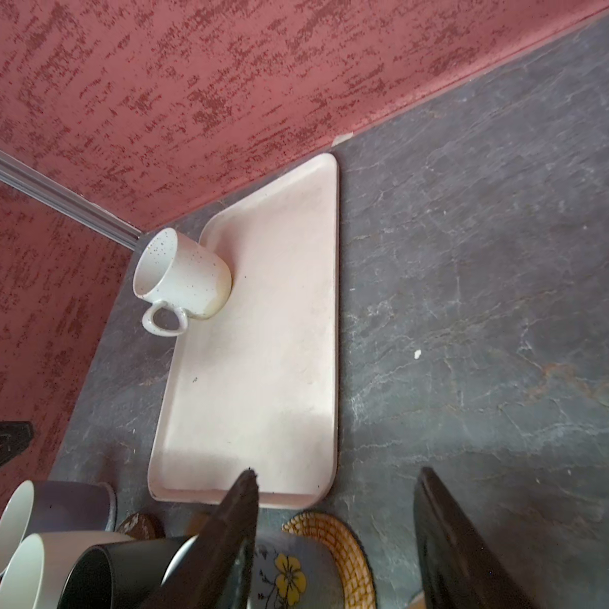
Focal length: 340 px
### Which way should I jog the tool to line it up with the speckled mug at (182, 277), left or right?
left

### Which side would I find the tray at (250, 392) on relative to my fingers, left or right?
left

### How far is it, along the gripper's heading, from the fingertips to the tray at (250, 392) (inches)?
9.2 in

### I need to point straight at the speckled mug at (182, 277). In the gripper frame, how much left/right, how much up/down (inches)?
6.7 in left / 3.1 in down

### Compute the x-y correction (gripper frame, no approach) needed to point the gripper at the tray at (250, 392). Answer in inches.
3.3 in left / 6.8 in down

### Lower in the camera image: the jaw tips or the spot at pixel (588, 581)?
the spot at pixel (588, 581)

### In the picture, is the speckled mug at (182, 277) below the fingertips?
no

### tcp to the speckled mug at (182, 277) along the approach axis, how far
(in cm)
31.2 cm

